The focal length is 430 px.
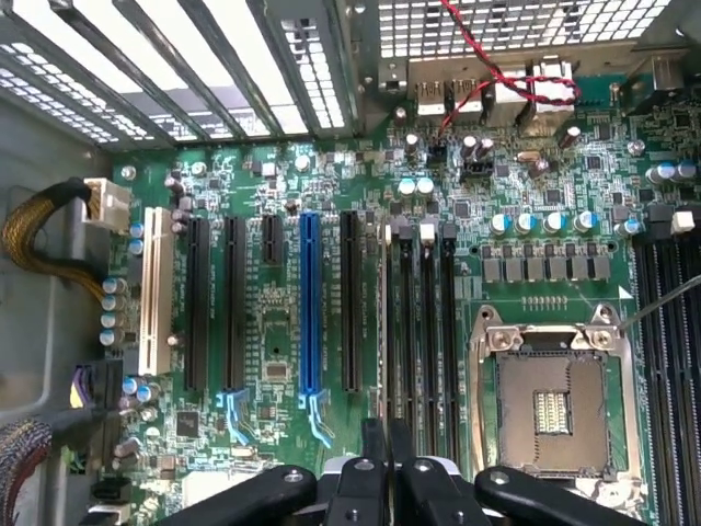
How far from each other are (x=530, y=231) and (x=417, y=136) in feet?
0.251

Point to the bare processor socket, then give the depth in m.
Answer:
(552, 412), 0.206 m

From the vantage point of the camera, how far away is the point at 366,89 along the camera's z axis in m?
0.216

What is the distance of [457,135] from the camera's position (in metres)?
0.226

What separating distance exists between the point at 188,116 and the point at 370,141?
0.305ft

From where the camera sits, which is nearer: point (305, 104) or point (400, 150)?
point (305, 104)

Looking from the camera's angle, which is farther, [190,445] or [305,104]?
[190,445]

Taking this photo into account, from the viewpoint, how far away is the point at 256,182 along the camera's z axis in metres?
0.236

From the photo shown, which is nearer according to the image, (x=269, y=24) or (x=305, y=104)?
(x=269, y=24)

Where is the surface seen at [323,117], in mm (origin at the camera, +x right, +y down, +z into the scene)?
(-13, -74, 211)

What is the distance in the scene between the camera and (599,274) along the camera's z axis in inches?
8.10

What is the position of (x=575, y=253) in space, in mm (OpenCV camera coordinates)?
(113, -7, 213)

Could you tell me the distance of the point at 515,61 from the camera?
0.196m

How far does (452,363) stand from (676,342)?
0.343 feet

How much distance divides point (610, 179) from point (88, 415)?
0.866 ft

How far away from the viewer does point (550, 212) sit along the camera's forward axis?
0.713 feet

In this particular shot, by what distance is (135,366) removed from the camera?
0.745ft

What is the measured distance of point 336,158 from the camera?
0.233 m
